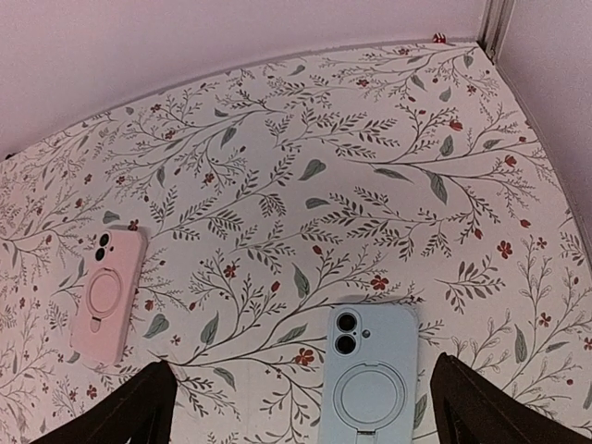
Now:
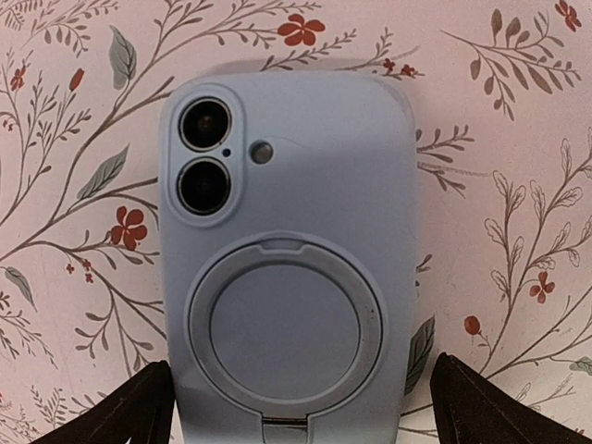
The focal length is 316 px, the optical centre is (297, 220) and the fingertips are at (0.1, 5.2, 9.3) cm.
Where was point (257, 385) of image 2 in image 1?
[357, 417]
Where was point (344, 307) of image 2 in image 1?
[391, 386]
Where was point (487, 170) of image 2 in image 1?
[449, 336]
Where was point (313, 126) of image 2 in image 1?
[383, 325]
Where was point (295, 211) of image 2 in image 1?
[376, 353]
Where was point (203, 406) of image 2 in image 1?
[333, 428]
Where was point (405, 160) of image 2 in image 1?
[414, 336]
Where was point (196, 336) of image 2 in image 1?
[336, 397]
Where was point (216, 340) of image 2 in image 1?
[344, 399]
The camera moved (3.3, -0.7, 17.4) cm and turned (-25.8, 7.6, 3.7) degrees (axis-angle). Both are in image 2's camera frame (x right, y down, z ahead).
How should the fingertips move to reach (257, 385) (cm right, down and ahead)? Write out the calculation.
Same point in image 1: (357, 417)
Lens distortion: too large to triangulate
Estimated depth ≈ 8.6 cm
Right of the camera ≈ -1.2 cm
Down from the camera ≈ 5.0 cm
From the fingertips = (right, down, depth) - fingertips = (-1.2, 5.0, 8.6) - (0.1, 5.2, 9.3) = (-1.3, -0.2, -0.7) cm
Would the fingertips close on that exact spot? yes
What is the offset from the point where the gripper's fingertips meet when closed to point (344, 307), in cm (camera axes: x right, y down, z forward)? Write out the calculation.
Same point in image 1: (391, 386)
Lens distortion: too large to triangulate
Estimated depth ≈ 8.4 cm
Right of the camera = (x - centre x) * depth / focal length = (344 - 297) * 8.4 / 316 = 1.2 cm
Down from the camera = (y - centre y) * depth / focal length = (307 - 220) * 8.4 / 316 = 2.3 cm
From the fingertips = (right, down, depth) - fingertips = (1.2, 2.3, 8.4) - (0.1, 5.2, 9.3) = (1.1, -2.9, -0.9) cm
Would the fingertips close on that exact spot? no
